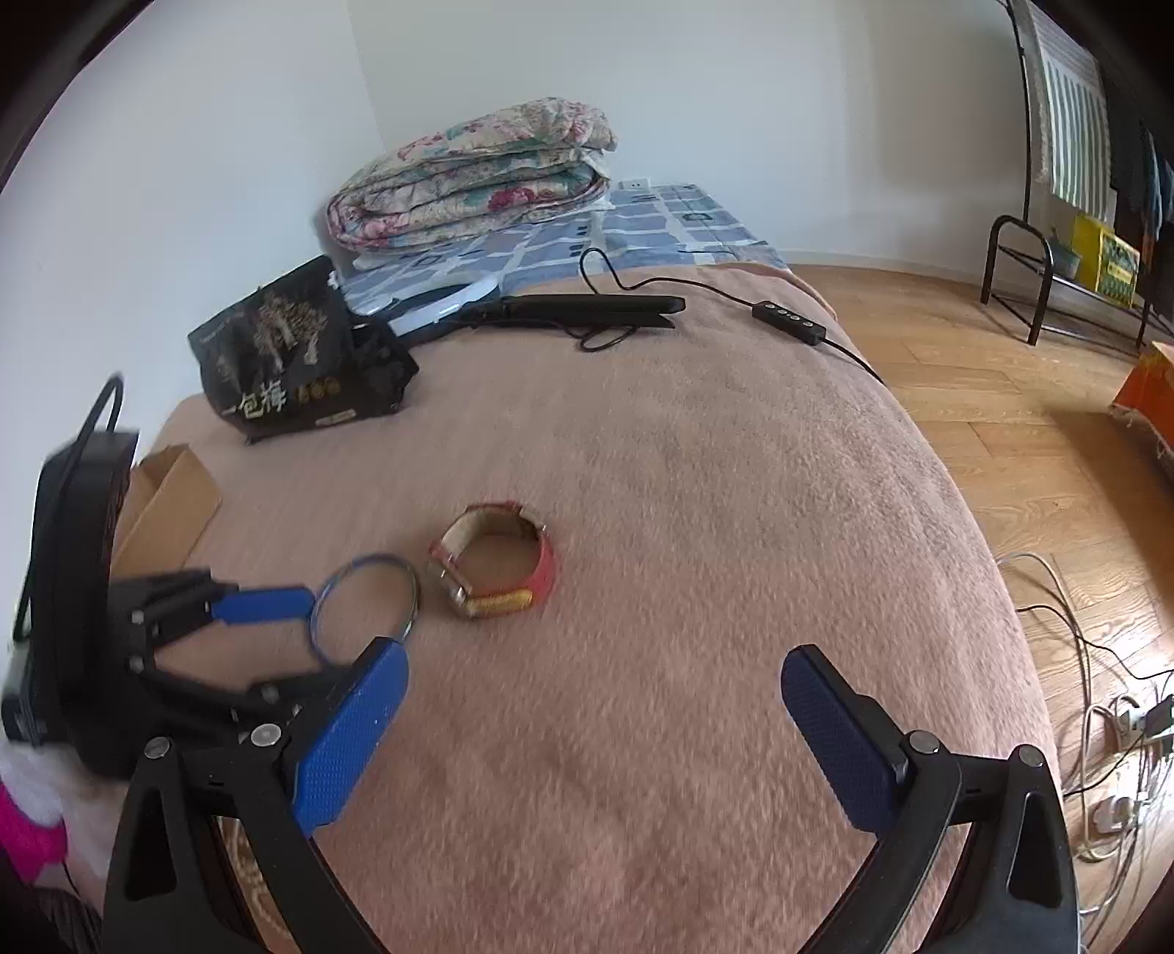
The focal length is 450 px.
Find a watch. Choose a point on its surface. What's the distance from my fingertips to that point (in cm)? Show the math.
Where the fingertips would meet: at (593, 634), depth ≈ 12.9 cm
Watch: at (496, 562), depth ≈ 21.3 cm
Ahead = object depth − fingertip depth = 21.3 − 12.9 = 8.4 cm
Right of the fingertips ≈ -4.6 cm
Down from the fingertips ≈ -1.1 cm
Distance = √(ahead² + right² + down²) = √(8.4² + (-4.6)² + (-1.1)²) = 9.6 cm
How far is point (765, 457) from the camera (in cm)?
23.1
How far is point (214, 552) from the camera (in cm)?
26.8
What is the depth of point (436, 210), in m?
0.884
